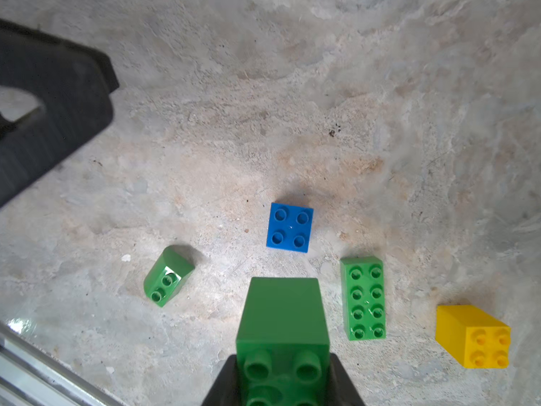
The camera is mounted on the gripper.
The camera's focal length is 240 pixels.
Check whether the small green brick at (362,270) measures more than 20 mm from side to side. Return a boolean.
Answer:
True
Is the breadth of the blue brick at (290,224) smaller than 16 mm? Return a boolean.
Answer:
False
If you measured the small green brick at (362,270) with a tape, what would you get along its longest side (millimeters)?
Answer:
The object referred to as the small green brick at (362,270) is roughly 67 mm long.
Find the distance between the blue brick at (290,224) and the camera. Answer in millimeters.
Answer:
The blue brick at (290,224) appears at a camera distance of 182 mm.
